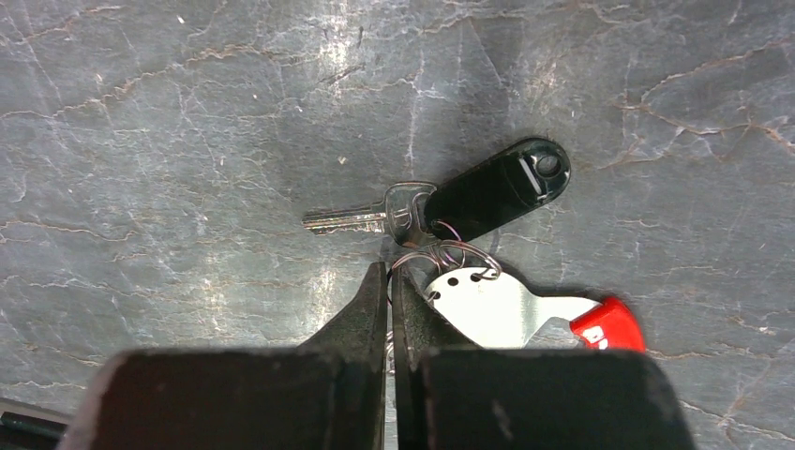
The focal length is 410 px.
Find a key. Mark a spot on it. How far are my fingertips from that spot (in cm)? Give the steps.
Where the fingertips would meet: pixel (390, 273), depth ≈ 14.9 cm
Key: pixel (390, 216), depth ≈ 14.1 cm
Ahead = object depth - fingertip depth = 14.1 - 14.9 = -0.8 cm
Right of the fingertips ≈ 0.0 cm
Down from the fingertips ≈ -2.1 cm
Total distance = sqrt(ahead^2 + right^2 + down^2) = sqrt((-0.8)^2 + 0.0^2 + (-2.1)^2) = 2.2 cm
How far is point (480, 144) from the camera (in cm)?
12.5
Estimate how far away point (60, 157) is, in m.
0.15
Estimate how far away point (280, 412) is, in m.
0.03
